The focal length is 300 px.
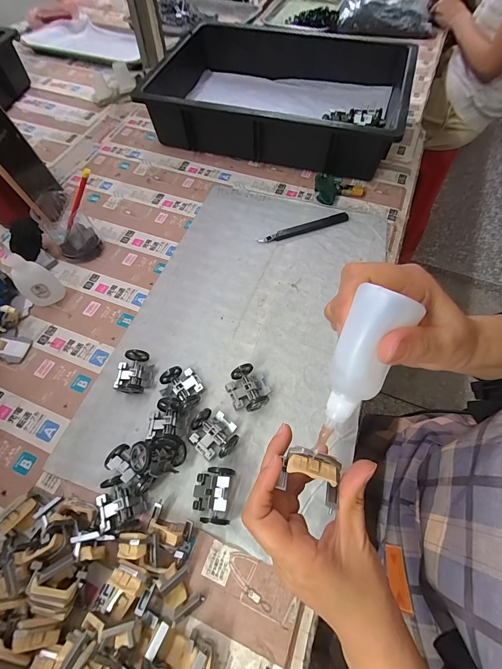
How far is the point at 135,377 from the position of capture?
0.35 m

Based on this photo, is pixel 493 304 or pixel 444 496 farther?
pixel 493 304

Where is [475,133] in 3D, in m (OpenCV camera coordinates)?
(0.696, -0.623, 0.938)

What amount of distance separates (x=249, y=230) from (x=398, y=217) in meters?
0.24

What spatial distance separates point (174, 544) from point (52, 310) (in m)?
0.34

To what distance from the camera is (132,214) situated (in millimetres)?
503

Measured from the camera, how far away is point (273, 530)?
6.93 inches

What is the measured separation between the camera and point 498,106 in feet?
2.83

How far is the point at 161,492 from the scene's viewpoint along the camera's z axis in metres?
0.30

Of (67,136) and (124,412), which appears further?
(67,136)

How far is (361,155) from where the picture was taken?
1.579ft

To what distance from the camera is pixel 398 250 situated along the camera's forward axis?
45.9cm

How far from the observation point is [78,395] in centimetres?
35.7

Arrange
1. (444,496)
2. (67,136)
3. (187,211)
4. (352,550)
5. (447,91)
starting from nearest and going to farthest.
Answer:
(352,550) < (444,496) < (187,211) < (67,136) < (447,91)

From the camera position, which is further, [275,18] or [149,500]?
[275,18]

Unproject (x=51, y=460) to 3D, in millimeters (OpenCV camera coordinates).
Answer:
(-213, 135, 322)

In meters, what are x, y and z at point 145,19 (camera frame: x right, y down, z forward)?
(-0.221, -0.661, 0.635)

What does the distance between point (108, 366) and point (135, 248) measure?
197 millimetres

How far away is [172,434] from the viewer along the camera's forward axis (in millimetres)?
316

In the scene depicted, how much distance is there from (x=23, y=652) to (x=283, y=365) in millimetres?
323

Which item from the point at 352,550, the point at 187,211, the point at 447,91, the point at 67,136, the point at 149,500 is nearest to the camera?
the point at 352,550

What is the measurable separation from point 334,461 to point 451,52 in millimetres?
1273

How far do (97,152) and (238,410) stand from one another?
57.7 centimetres
